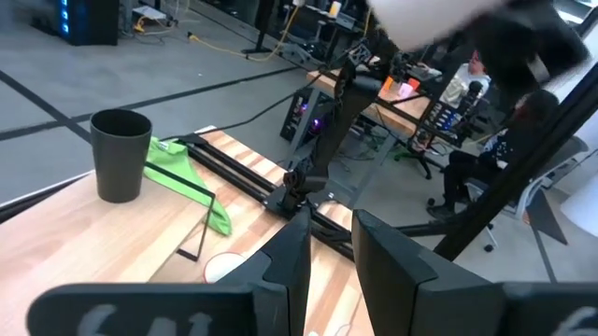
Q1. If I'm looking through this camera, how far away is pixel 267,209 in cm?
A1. 80 cm

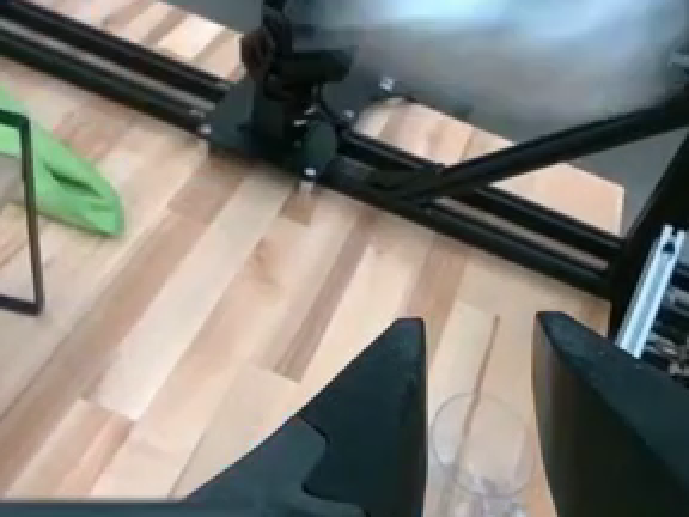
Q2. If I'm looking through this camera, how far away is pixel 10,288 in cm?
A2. 60 cm

